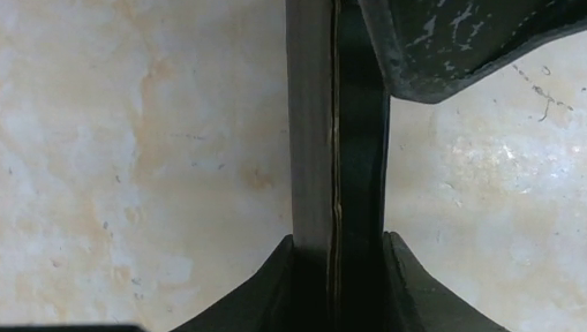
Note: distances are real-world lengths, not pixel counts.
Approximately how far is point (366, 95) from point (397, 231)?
10.8 centimetres

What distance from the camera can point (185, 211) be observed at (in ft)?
0.723

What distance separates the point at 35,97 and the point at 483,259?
0.203m

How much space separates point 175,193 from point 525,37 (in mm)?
171

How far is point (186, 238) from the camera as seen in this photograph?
222 millimetres

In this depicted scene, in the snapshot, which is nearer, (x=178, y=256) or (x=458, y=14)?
(x=458, y=14)

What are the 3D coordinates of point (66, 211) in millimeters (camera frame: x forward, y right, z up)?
(232, -100, -20)

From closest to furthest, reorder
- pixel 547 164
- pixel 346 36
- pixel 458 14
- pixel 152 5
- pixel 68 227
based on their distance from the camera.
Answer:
pixel 458 14, pixel 346 36, pixel 547 164, pixel 152 5, pixel 68 227

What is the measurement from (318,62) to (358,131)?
0.057 ft

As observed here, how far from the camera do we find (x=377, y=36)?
0.074 metres

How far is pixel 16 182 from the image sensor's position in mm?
234

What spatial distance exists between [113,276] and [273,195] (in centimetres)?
8.4

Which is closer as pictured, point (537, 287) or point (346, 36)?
point (346, 36)

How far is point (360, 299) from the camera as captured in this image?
11.4 centimetres

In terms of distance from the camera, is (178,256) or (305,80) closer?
(305,80)

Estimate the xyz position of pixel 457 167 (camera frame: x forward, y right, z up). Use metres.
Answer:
(0.195, 0.066, -0.001)

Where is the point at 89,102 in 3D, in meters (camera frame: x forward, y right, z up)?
(0.222, -0.086, 0.027)

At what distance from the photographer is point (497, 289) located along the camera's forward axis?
0.198 metres

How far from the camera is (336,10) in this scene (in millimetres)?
104

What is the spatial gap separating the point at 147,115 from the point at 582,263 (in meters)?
0.190

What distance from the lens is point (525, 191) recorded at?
7.50 inches

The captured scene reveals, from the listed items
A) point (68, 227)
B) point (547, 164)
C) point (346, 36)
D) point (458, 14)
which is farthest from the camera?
point (68, 227)

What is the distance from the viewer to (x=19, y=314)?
0.800 ft
